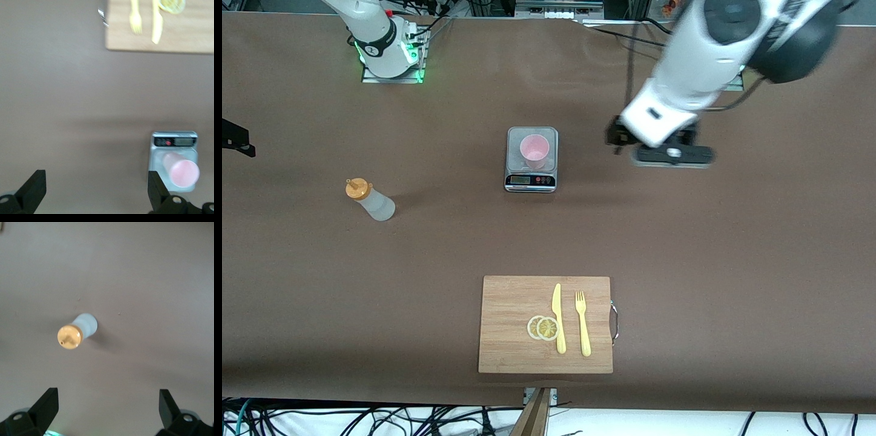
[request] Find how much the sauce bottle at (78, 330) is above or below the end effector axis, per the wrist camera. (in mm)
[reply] up: 32
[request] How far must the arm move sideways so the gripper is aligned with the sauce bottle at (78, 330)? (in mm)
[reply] left: 83
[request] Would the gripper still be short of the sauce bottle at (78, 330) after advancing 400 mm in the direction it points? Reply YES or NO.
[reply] NO
